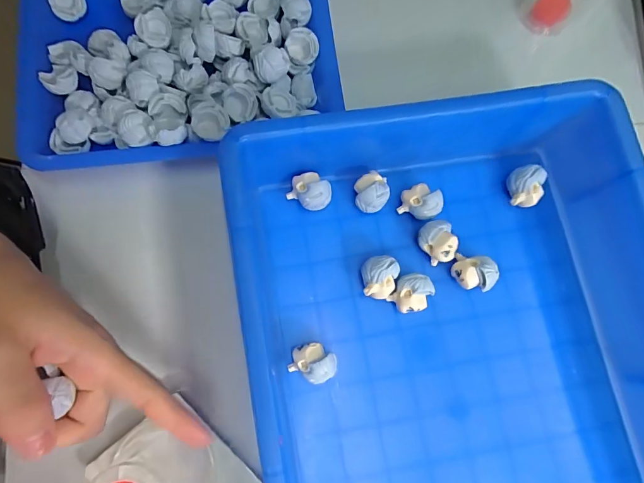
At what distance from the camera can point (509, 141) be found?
0.280 m

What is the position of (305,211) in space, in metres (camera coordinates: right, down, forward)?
(-0.012, -0.020, 0.271)

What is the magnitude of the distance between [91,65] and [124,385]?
0.685 feet

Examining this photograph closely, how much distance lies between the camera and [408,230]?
0.272 m

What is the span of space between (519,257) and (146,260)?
261 millimetres

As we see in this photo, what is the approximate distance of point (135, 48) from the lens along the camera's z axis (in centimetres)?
27.5

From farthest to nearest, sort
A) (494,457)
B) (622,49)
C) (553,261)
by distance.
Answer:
(622,49) > (553,261) > (494,457)

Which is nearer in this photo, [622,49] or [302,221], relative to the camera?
[302,221]

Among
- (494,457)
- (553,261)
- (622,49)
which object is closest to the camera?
(494,457)

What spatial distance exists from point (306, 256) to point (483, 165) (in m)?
0.147

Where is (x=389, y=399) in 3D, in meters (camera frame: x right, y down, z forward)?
(0.044, 0.104, 0.244)

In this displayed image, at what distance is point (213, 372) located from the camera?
24.1cm

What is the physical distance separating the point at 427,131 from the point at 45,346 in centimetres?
24.0

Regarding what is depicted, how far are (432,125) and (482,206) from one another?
0.076 meters

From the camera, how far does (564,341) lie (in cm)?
26.0

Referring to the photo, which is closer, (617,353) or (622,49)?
(617,353)

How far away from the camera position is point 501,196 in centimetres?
28.6

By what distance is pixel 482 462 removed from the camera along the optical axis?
0.775 feet

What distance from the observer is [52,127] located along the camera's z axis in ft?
0.856

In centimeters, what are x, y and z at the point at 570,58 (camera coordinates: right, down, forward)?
(20.8, -15.2, 33.8)

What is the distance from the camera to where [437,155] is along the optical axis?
28.2 centimetres

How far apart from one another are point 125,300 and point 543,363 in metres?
0.284
